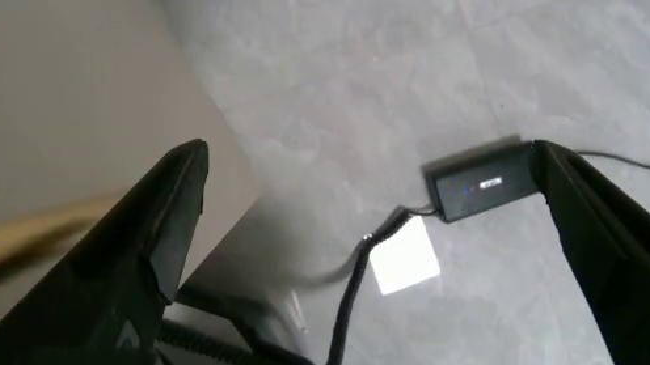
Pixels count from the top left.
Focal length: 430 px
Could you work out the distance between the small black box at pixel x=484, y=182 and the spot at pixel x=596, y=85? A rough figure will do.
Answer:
0.30 m
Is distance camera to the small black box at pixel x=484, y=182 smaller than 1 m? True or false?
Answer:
True
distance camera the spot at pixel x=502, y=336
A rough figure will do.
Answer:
0.84 m
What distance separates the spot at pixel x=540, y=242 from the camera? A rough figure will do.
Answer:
0.81 m
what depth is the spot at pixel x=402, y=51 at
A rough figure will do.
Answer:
0.75 m
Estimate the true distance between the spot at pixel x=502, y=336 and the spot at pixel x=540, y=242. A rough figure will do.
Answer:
0.20 m
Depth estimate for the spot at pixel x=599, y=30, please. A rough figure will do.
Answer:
0.77 m
